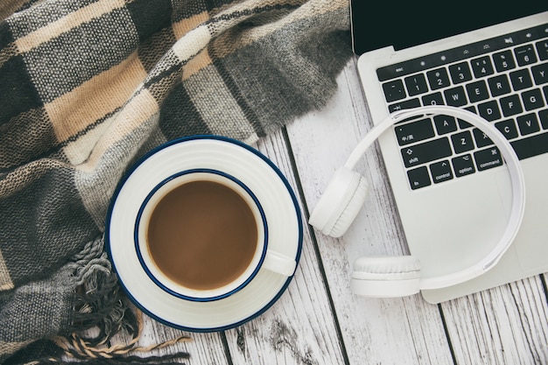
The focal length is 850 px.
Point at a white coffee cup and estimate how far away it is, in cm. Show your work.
Location: (234, 282)
Edges: (137, 217), (295, 268)
Apparent size = √((295 − 137)² + (268 − 217)²) = 166 px
True size ≈ 13.2 cm
Depth = focal length × true size ÷ apparent size = 850 × 13.2 ÷ 166 = 67.6 cm
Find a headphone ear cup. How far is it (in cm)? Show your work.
Location: (386, 277)
Edges: (351, 278), (419, 275)
Apparent size = √((419 − 351)² + (278 − 275)²) = 68 px
True size ≈ 5.5 cm
Depth = focal length × true size ÷ apparent size = 850 × 5.5 ÷ 68 = 68.8 cm
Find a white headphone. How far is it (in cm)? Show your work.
Location: (409, 267)
Edges: (325, 234), (519, 164)
Apparent size = √((519 − 325)² + (234 − 164)²) = 206 px
True size ≈ 16.9 cm
Depth = focal length × true size ÷ apparent size = 850 × 16.9 ÷ 206 = 69.7 cm
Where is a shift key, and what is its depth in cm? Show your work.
Location: (426, 152)
Edges: (403, 157), (450, 145)
Apparent size = √((450 − 403)² + (157 − 145)²) = 49 px
True size ≈ 4.1 cm
Depth = focal length × true size ÷ apparent size = 850 × 4.1 ÷ 49 = 71.1 cm
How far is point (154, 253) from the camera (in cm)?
68.9
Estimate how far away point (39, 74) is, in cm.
70.6
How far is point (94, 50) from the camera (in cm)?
71.1
